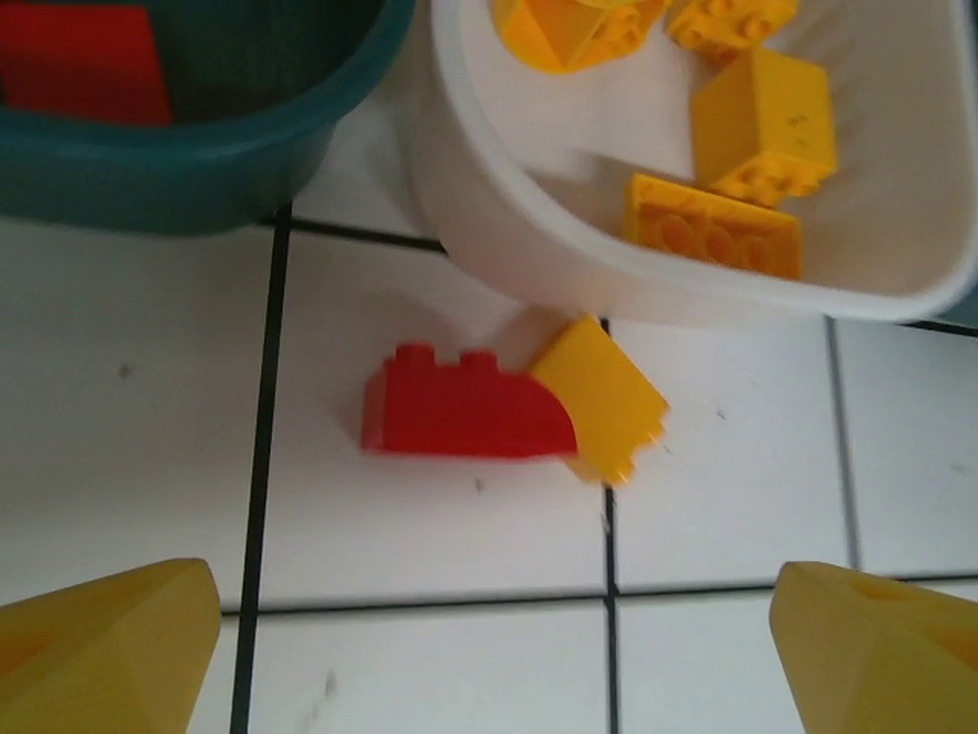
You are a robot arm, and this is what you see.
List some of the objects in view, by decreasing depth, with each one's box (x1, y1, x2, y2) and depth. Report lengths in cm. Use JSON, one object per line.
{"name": "yellow toy block", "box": [691, 49, 837, 206], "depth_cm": 18.8}
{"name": "yellow toy block", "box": [623, 174, 802, 280], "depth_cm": 18.6}
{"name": "yellow toy block", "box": [529, 317, 669, 486], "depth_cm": 17.1}
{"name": "teal plastic bin", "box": [0, 0, 414, 235], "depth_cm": 16.3}
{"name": "red toy block", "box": [0, 3, 173, 127], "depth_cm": 13.7}
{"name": "red toy block", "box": [361, 344, 578, 459], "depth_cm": 13.6}
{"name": "white plastic bin", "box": [414, 0, 978, 324], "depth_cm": 11.5}

